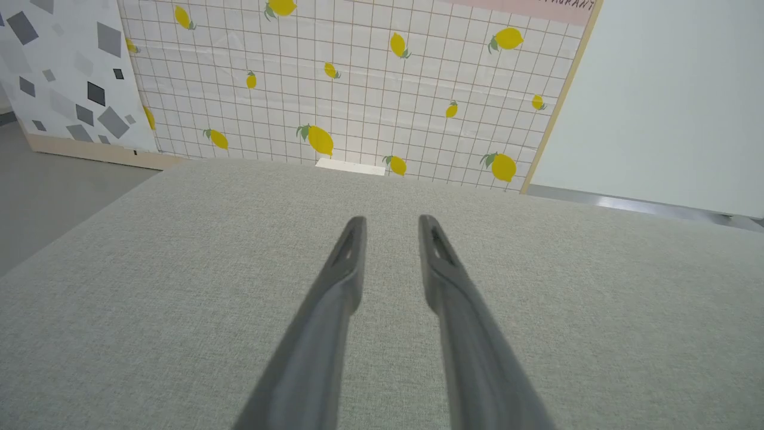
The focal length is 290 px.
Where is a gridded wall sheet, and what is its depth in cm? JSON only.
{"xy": [409, 85], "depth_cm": 83.0}
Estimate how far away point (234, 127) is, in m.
0.946
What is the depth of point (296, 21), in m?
0.766
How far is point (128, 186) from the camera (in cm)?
97.4
